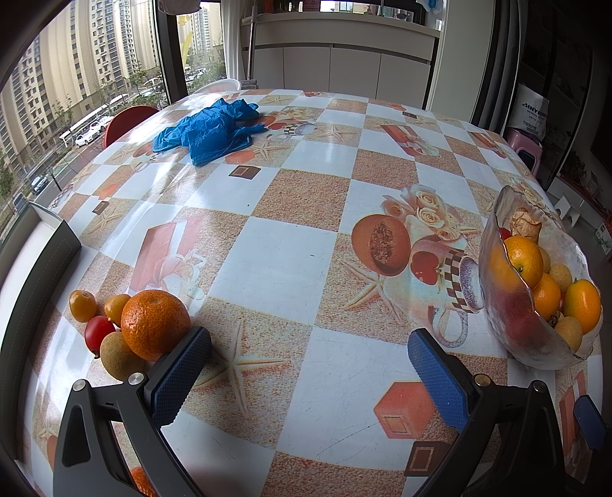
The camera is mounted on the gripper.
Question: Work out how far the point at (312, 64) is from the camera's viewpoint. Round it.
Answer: 1.03m

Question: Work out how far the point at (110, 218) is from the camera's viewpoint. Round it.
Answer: 0.17m

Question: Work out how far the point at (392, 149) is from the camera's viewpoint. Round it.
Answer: 0.23m

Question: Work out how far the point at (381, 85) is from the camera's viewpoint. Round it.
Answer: 1.04m

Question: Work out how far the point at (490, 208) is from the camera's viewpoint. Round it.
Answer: 0.18m

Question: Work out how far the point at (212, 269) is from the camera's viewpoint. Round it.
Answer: 0.14m

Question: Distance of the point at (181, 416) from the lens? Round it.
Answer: 0.09m

